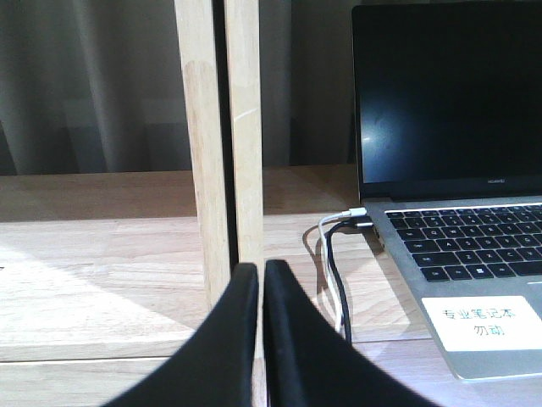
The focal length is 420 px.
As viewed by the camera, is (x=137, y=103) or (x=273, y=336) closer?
(x=273, y=336)

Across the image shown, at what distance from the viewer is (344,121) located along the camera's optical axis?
24.79 inches

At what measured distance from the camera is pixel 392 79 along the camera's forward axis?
0.466 meters

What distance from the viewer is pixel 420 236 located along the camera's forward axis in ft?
1.323

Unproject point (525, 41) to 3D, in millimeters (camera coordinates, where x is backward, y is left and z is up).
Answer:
(-468, -292, 160)

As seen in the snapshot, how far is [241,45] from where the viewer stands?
22.5 cm

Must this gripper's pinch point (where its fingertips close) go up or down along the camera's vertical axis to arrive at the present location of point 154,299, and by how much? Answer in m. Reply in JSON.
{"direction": "down", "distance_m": 0.064}

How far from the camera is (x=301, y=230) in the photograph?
443 millimetres

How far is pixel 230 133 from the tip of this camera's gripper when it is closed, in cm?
14.8

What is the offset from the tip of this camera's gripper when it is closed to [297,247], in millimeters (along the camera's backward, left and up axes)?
(-296, -35, -31)

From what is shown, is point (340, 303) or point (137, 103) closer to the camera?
point (340, 303)

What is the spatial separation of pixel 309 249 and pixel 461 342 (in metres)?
0.156

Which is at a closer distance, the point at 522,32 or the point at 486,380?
the point at 486,380

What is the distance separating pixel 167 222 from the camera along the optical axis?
45.9cm

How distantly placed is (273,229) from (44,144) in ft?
1.332

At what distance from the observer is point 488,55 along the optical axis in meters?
0.467

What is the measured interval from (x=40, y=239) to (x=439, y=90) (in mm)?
455

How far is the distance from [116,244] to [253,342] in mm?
377

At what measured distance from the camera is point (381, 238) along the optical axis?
1.325 feet

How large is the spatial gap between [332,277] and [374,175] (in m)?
0.154

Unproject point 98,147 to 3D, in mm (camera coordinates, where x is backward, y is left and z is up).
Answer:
(-646, 251, 58)

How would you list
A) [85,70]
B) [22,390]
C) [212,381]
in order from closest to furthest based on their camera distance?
[212,381] → [22,390] → [85,70]

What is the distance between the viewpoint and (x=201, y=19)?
216 millimetres

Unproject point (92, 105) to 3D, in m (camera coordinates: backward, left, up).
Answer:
(-0.619, 0.249, 0.118)

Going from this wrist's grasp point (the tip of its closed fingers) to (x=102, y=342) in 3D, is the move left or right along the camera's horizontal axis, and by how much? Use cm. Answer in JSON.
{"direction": "left", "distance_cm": 11.8}

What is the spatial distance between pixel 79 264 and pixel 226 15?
0.933ft

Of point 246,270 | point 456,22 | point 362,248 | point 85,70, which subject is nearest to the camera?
point 246,270
